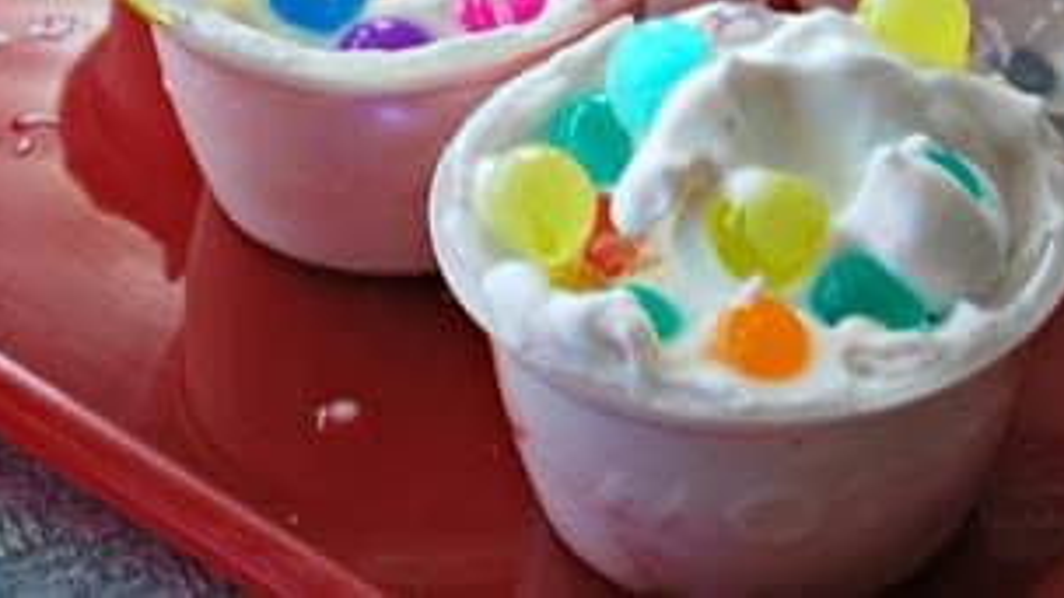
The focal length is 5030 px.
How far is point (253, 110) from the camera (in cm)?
58.0
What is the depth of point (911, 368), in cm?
52.4
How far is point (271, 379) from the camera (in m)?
0.578
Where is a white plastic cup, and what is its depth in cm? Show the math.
Location: (334, 148)
Endpoints: (197, 166), (631, 8)
Span in the image = √((631 − 197)² + (166 − 8)²) = 462 px
True span ≈ 5.3 cm
Depth = focal length × true span ÷ span in the image = 5030 × 5.3 ÷ 462 = 57.7 cm
